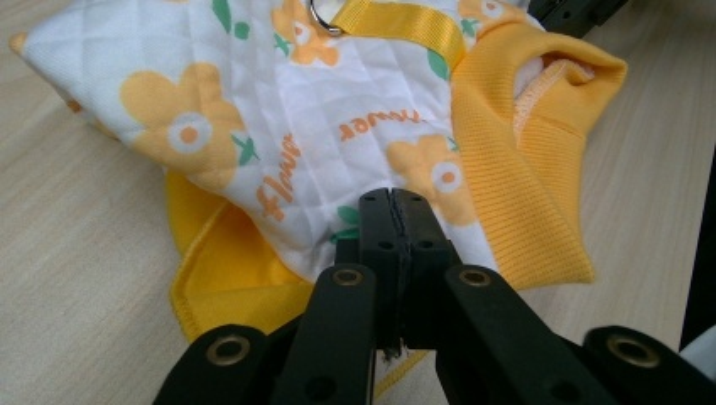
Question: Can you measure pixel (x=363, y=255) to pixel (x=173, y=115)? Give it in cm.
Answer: 4.9

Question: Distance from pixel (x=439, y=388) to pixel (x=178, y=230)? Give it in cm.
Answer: 9.2

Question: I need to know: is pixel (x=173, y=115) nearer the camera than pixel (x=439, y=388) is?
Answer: yes

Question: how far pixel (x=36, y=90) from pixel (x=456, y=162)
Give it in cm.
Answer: 14.1

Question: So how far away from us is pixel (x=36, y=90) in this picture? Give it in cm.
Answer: 12.4

